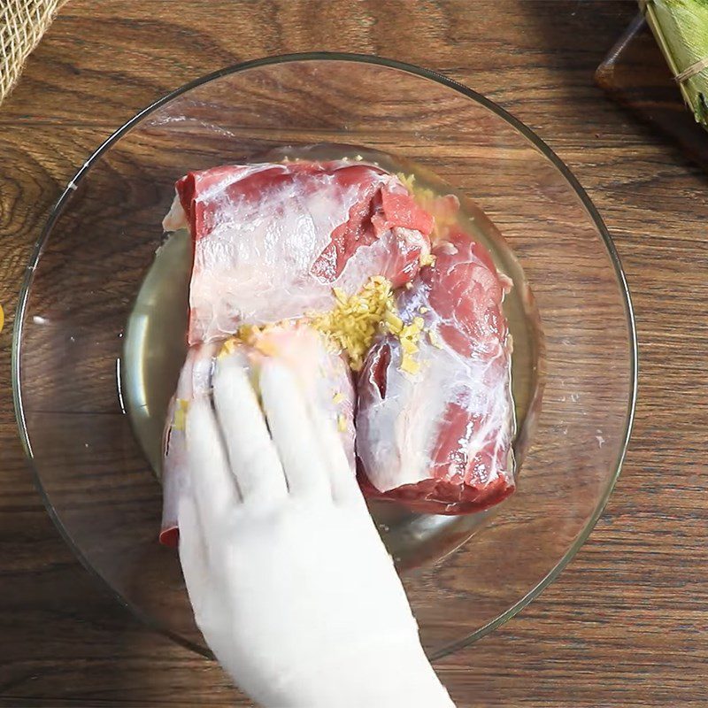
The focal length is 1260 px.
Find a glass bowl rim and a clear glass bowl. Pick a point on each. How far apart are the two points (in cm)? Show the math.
Glass bowl rim: pixel (418, 73), depth ≈ 57.2 cm
Clear glass bowl: pixel (243, 129), depth ≈ 59.1 cm
Offset across the image ≈ 8.4 cm
Depth offset = 59.1 − 57.2 = 1.9 cm
Total distance = √(offset across the image² + depth offset²) = √(8.4² + 1.9²) = 8.6 cm
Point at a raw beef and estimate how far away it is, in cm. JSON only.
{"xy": [446, 395], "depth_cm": 54.6}
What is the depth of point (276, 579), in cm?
50.5
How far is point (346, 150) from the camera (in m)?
0.597
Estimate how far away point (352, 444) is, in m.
0.546
